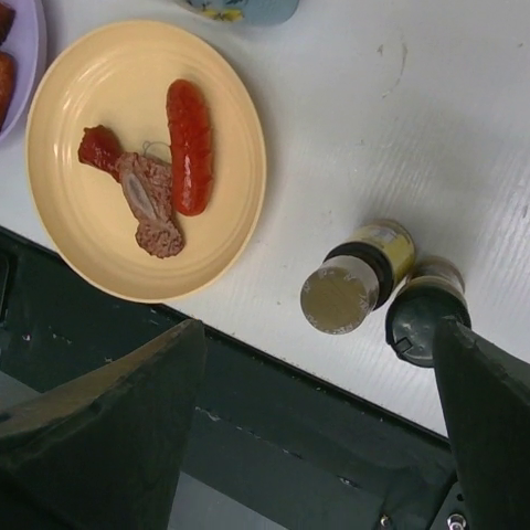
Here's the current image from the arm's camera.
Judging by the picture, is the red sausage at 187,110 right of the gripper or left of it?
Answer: left
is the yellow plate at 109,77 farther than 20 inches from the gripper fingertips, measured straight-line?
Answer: no
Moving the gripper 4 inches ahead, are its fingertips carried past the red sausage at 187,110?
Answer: no
